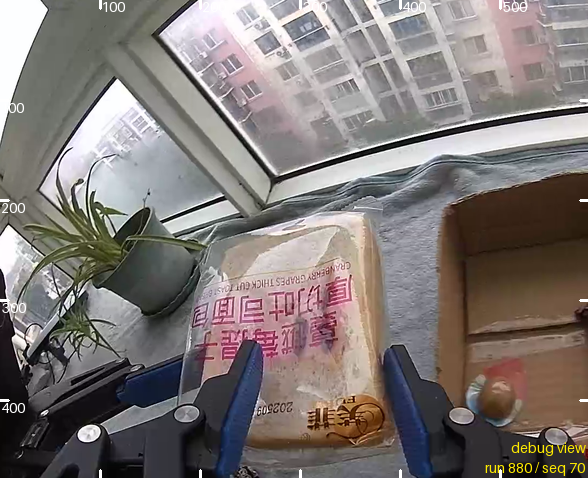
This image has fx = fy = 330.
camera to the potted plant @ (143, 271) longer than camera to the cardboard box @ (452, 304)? Yep
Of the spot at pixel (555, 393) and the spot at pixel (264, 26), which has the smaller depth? The spot at pixel (555, 393)
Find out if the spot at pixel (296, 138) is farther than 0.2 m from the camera Yep
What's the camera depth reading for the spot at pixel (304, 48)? 0.327 m
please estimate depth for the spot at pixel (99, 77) 0.370 m
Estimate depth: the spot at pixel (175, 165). 0.528 m
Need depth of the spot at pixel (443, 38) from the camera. 0.269 m
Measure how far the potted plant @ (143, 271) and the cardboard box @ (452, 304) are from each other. 0.389 m
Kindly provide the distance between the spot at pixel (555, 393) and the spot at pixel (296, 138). 0.401 m
